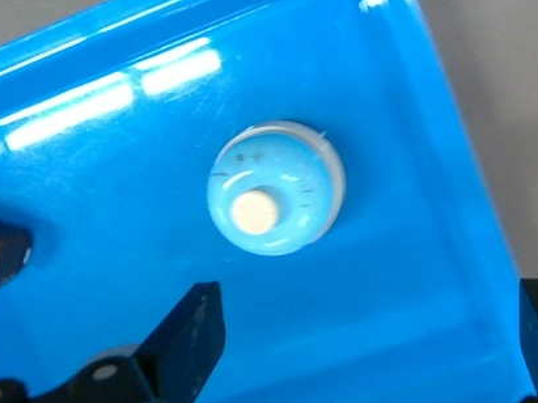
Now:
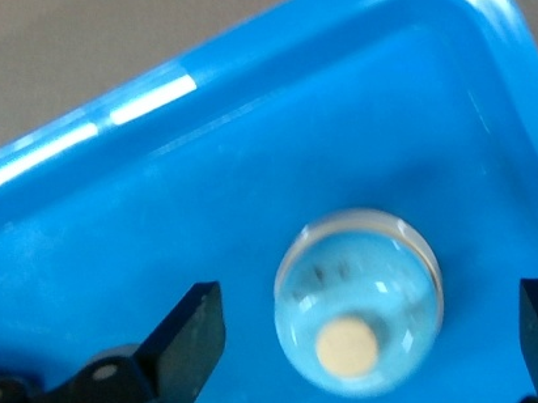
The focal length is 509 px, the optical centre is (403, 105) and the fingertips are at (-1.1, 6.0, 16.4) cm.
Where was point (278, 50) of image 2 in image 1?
out of view
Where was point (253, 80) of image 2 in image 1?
[207, 9]
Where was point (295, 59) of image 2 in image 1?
out of view
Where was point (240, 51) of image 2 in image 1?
out of view
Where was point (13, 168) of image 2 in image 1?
[15, 62]
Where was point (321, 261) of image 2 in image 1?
[244, 150]
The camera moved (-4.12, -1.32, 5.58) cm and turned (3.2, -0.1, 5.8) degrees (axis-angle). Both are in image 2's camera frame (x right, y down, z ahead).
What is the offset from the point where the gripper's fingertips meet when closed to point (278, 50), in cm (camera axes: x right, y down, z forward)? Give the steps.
Same point in image 1: out of view, so can't triangulate
Depth by eye ≈ 16.6 cm
Right of the camera = (x - centre x) * depth / focal length = (278 - 403) * 16.6 / 509 = -4.1 cm
Down from the camera = (y - centre y) * depth / focal length = (50 - 105) * 16.6 / 509 = -1.8 cm
From the fingertips = (right, down, depth) - fingertips = (-4.1, -1.8, 16.6) - (-1.1, 6.0, 16.4) = (-3.0, -7.8, 0.2) cm
Between the fingers? no
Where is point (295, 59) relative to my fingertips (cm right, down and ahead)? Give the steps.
Same point in image 1: out of view, so can't triangulate
Depth by eye ≈ 17.6 cm
Right of the camera = (x - centre x) * depth / focal length = (295 - 403) * 17.6 / 509 = -3.7 cm
Down from the camera = (y - centre y) * depth / focal length = (59 - 105) * 17.6 / 509 = -1.6 cm
From the fingertips = (right, down, depth) - fingertips = (-3.7, -1.6, 17.6) - (-1.1, 6.0, 16.4) = (-2.6, -7.6, 1.2) cm
Between the fingers? no
